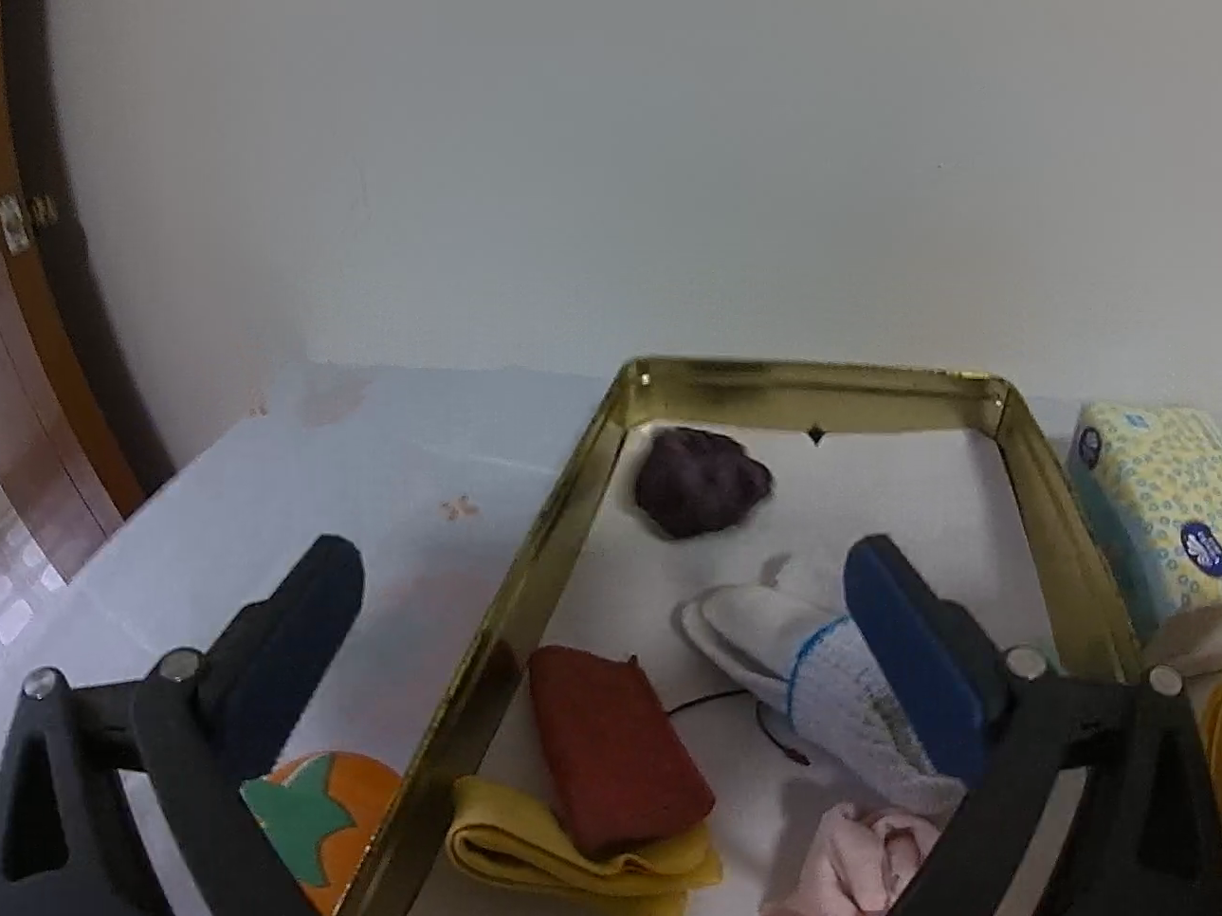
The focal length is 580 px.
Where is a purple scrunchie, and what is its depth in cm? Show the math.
Position in the image: (702, 482)
Edge pixels: (653, 439), (738, 524)
Apparent size = sqrt((738 - 653)^2 + (524 - 439)^2) = 120 px
Physical size ≈ 5.0 cm
Distance = focal length * physical size / apparent size = 580 * 5.0 / 120 = 24.2 cm
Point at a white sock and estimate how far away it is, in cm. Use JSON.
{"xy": [800, 662], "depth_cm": 14.0}
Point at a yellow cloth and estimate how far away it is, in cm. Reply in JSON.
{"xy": [563, 856], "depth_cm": 9.6}
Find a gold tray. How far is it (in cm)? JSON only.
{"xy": [516, 610], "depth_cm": 16.9}
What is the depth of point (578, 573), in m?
0.22
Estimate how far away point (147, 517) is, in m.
0.28
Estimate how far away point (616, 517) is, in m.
0.25
